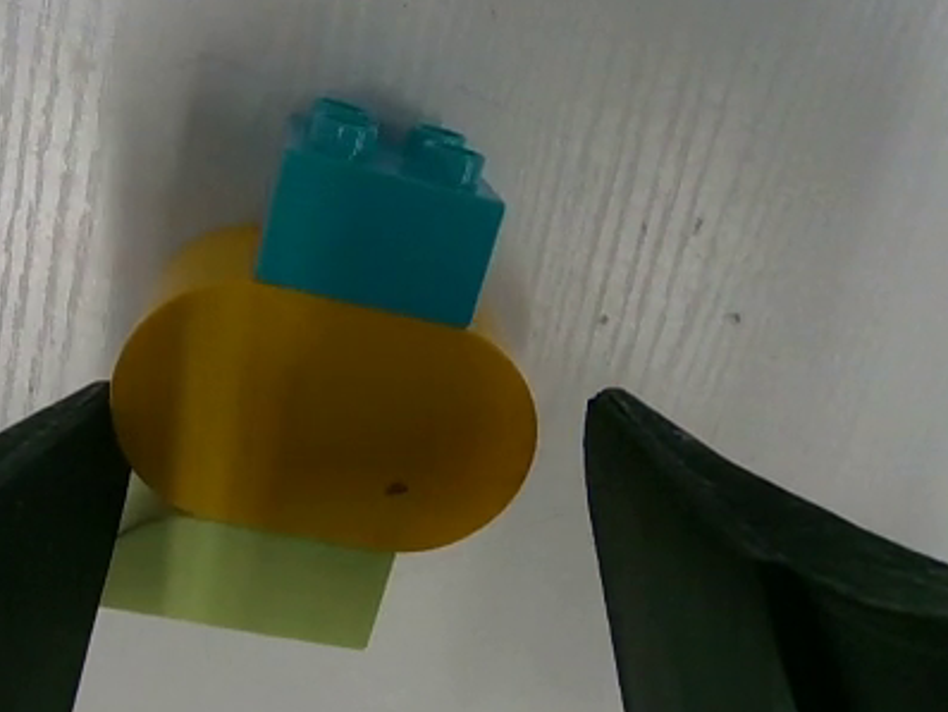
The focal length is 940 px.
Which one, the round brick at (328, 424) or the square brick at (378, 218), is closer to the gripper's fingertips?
The round brick

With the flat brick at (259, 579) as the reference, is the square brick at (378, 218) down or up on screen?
Up

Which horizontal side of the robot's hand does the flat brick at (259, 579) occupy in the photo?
Left

